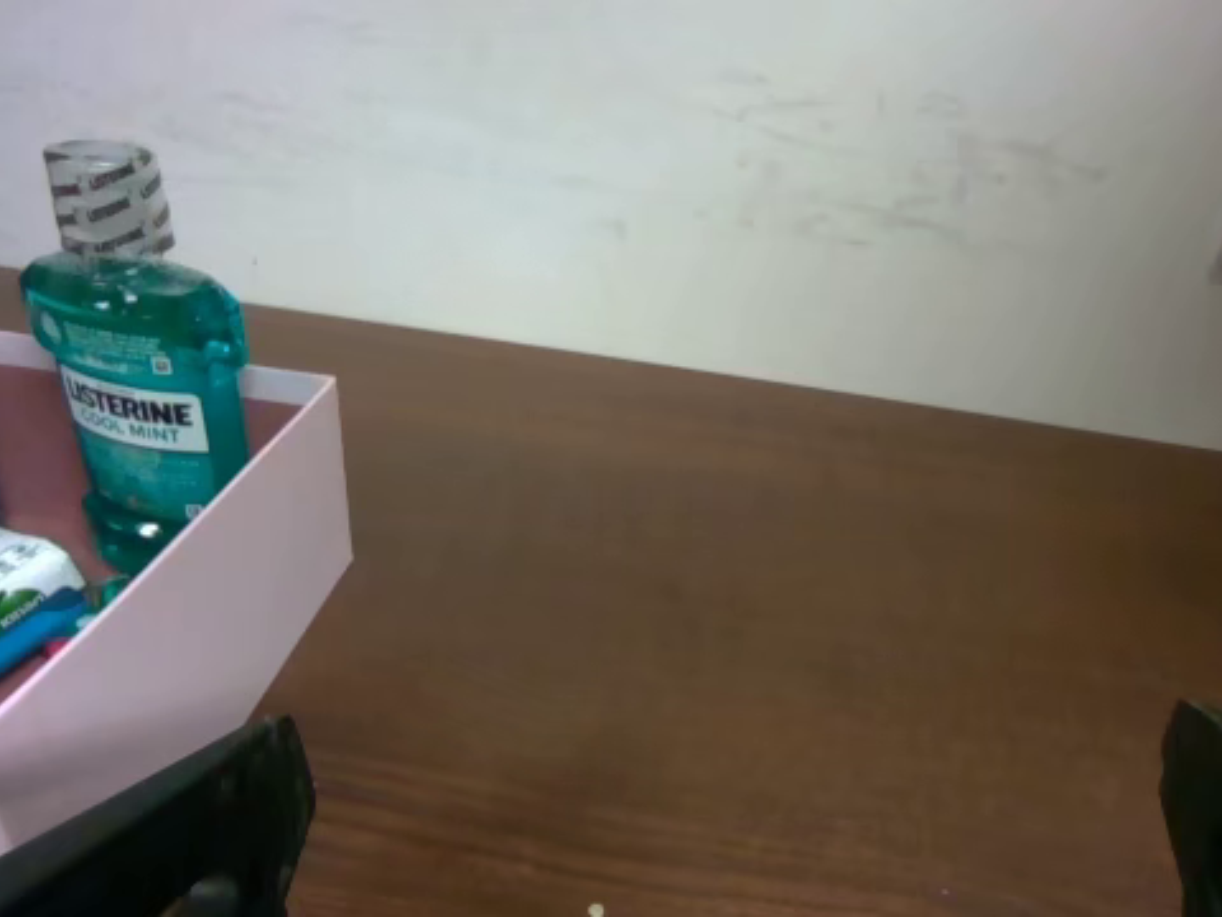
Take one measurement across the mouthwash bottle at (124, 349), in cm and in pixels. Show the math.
Real size ≈ 6.6 cm
Endpoints: (60, 368), (240, 316)
Apparent size = √((240 - 60)² + (368 - 316)²) = 187 px
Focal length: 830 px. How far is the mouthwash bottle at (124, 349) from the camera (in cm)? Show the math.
Distance = focal length · real size / apparent size = 830 · 6.6 / 187 = 29.3 cm
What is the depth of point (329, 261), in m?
0.607
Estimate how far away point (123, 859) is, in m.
0.066
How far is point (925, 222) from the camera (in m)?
0.566
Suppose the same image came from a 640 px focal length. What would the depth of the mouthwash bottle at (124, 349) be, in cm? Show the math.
Distance = focal length · real size / apparent size = 640 · 6.6 / 187 = 22.6 cm
